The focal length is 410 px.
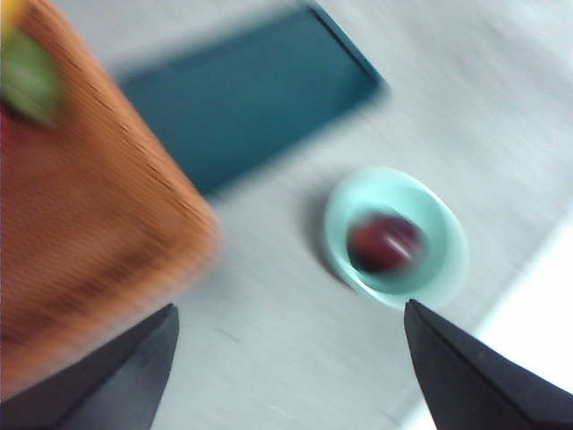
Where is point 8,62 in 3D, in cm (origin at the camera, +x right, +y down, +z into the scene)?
(-21.3, -11.5, 30.4)

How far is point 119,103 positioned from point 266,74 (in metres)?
0.172

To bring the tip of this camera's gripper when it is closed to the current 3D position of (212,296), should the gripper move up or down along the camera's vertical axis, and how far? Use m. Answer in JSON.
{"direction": "down", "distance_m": 0.039}

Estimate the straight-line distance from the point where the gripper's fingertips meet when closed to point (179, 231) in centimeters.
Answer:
20.0

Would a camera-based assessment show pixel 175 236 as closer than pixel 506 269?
Yes

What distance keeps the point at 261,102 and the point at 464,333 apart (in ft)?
1.184

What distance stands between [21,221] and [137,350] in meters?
0.279

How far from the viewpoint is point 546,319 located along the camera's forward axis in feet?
1.416

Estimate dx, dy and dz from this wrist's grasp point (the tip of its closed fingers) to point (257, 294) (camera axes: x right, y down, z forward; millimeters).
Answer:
(-32, 39, 231)

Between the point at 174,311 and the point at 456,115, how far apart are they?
0.470 meters

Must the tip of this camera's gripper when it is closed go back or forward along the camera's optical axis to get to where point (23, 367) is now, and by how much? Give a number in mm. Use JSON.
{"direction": "forward", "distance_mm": 115}

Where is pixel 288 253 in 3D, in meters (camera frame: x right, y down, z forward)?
(-0.004, 0.035, 0.376)

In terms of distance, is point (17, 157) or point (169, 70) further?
point (169, 70)

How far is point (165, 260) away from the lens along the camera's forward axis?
28.1 cm

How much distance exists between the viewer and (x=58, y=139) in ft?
1.130

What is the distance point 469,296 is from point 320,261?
162 millimetres

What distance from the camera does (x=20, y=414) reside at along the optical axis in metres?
0.070

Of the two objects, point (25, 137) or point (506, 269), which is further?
point (506, 269)

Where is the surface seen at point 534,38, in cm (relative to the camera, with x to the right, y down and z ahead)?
(35.7, -26.2, 60.1)

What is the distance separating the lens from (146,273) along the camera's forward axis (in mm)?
273

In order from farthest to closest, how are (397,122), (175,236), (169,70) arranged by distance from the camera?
(397,122) → (169,70) → (175,236)

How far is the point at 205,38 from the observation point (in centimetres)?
43.2

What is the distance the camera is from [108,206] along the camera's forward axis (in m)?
0.337

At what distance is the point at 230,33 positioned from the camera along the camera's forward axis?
443mm

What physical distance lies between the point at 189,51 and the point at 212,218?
18.2cm

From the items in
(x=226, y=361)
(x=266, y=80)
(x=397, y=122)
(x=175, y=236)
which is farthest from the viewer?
(x=397, y=122)

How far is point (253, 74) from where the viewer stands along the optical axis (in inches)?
16.98
